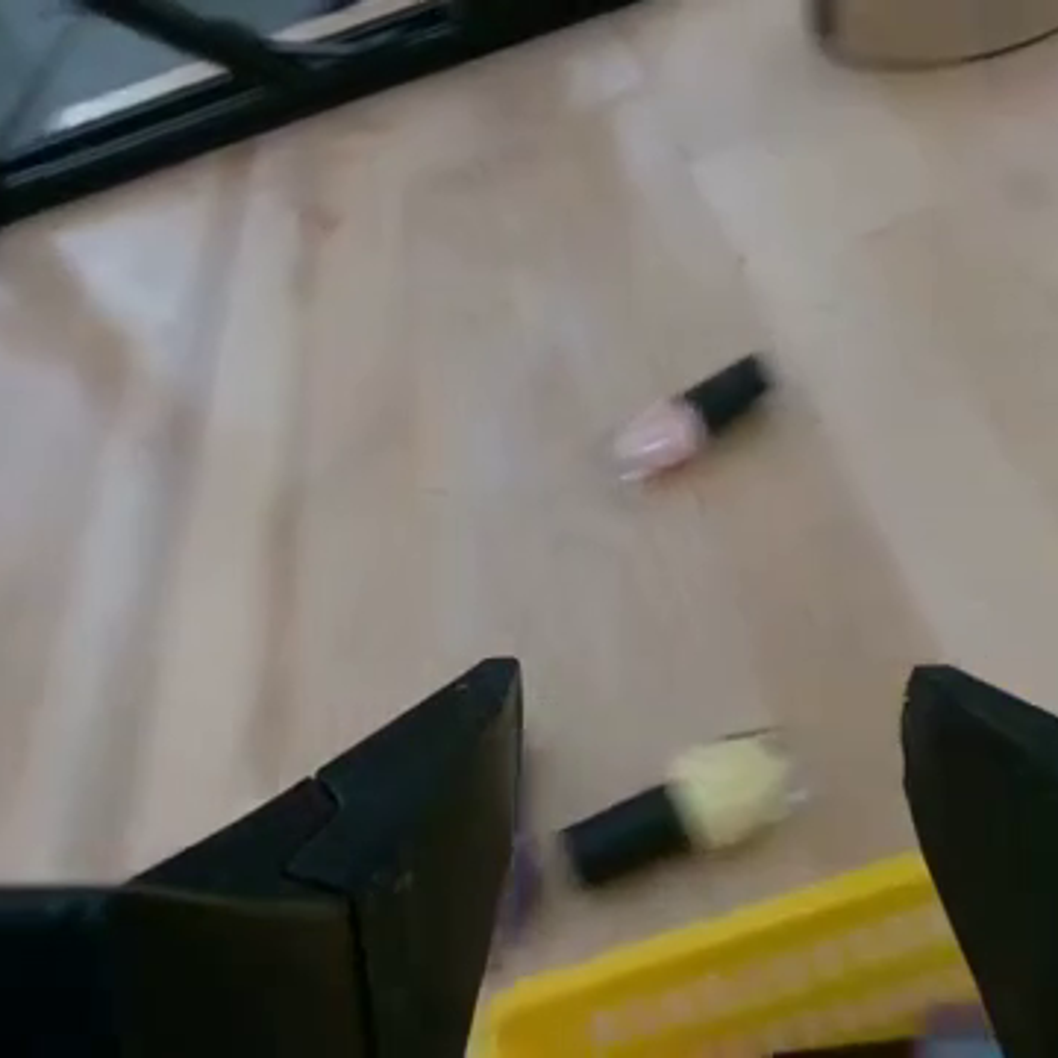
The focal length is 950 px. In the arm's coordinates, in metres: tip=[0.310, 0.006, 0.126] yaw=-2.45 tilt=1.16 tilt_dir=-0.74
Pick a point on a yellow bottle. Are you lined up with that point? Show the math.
Yellow bottle: pixel (680, 800)
Where the gripper would land if it went straight down: (801, 930)
Error right in the picture ≈ -0.028 m
Error up in the picture ≈ 0.048 m
Picture right, in the arm's axes = (cos(yaw), sin(yaw)) = (cos(-2.45), sin(-2.45)) = (-0.770, -0.638)
Picture up, in the arm's axes = (-sin(yaw), cos(yaw)) = (0.638, -0.770)
Move = error right · picture right + error up · picture up = -0.028 · (-0.770, -0.638) + 0.048 · (0.638, -0.770) = (0.052, -0.019) m
Goal = tip + move = (0.310, 0.006) + (0.052, -0.019) = (0.362, -0.013) m
Distance to move = √(0.052² + (-0.019)²) = 0.055 m
Lined up (within 0.02 m)? 0.055 ≥ 0.02, so no
